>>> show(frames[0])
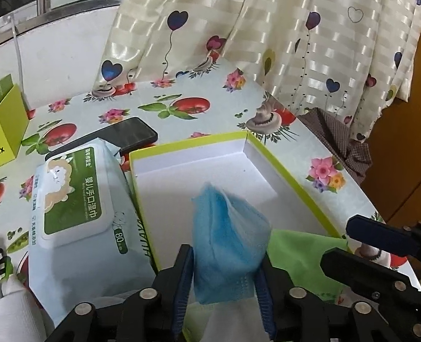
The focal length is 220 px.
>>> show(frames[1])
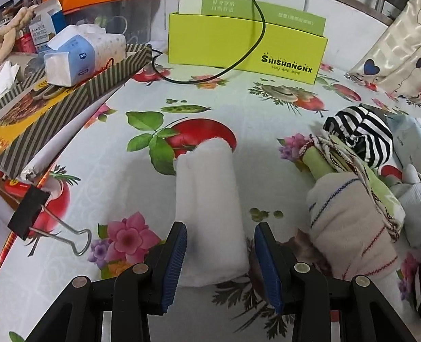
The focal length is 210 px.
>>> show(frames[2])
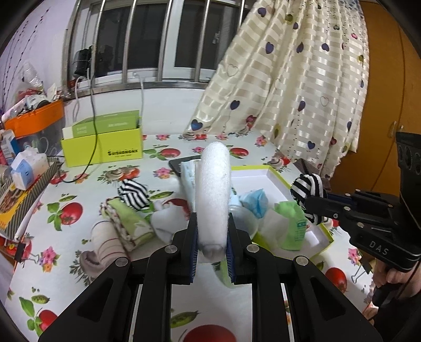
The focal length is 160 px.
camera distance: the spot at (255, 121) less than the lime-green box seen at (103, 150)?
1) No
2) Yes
1
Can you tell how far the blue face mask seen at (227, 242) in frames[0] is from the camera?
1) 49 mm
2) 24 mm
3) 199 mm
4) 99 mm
4
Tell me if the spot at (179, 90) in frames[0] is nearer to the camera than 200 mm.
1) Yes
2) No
2
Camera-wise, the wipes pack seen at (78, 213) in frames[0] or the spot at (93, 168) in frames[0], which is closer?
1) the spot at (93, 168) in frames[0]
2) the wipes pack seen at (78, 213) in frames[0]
2
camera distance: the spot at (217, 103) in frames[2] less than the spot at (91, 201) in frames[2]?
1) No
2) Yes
1
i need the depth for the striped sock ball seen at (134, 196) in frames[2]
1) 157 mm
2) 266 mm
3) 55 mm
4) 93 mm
2
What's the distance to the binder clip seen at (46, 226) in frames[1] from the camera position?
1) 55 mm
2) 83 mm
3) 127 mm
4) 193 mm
3
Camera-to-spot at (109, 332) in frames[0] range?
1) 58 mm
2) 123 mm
1
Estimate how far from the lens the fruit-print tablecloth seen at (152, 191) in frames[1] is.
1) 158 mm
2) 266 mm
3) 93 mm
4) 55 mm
1
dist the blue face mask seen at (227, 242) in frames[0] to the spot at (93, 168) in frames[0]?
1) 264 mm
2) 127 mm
2
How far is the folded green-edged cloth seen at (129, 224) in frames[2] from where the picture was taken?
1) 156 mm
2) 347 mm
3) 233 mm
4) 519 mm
3
